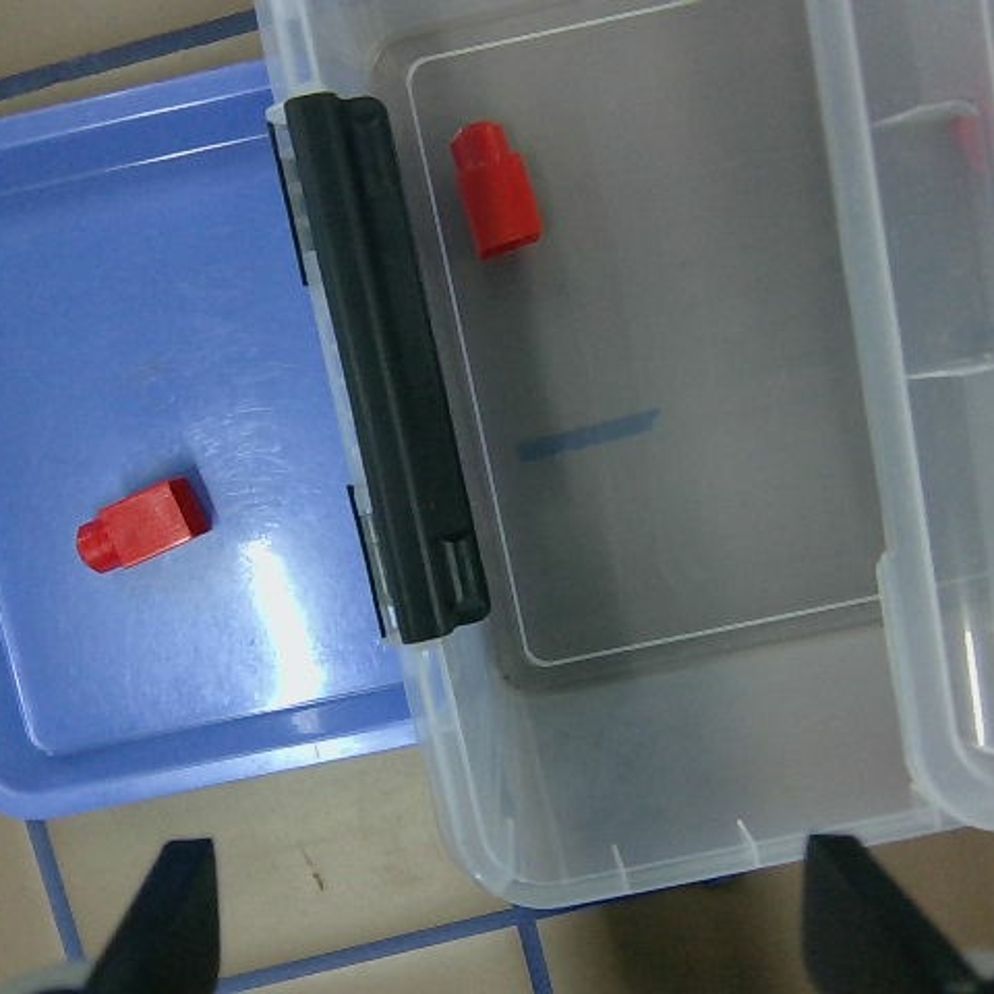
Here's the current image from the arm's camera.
Operator: Could you tell me how far to the left or right the red block at (x=162, y=516) is from the fingers? Use a full sentence.
Robot: For the fingers to line up with the red block at (x=162, y=516), the hand should shift 149 millimetres left.
Operator: How far in the gripper's pointing direction does the red block at (x=162, y=516) lie beyond the fingertips? Use a full sentence.
Robot: The forward offset of the red block at (x=162, y=516) from the gripper's fingertips along the tool axis is 309 millimetres.
Operator: how far up or down should you move the gripper, in its own frame, to line up on the red block at (x=162, y=516)? Use a full sentence.
Robot: In the gripper's own frame, the red block at (x=162, y=516)'s up/down displacement from the approach line is 17 millimetres up.
